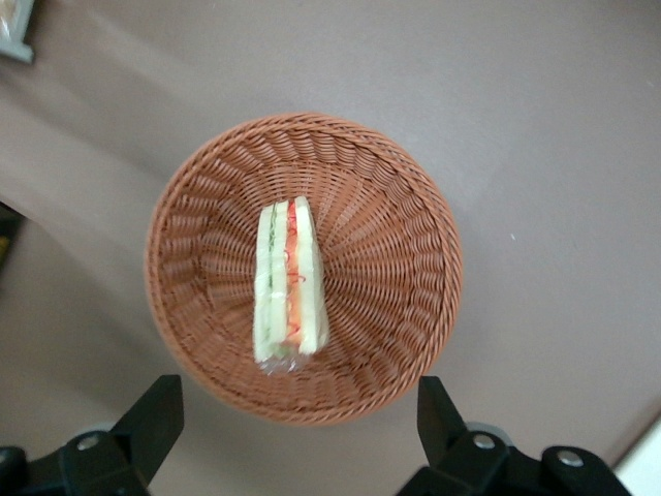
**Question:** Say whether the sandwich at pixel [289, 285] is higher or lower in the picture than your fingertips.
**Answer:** higher

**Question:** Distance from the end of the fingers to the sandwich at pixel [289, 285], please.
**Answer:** ~16.5 centimeters

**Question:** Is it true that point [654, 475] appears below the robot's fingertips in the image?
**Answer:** yes

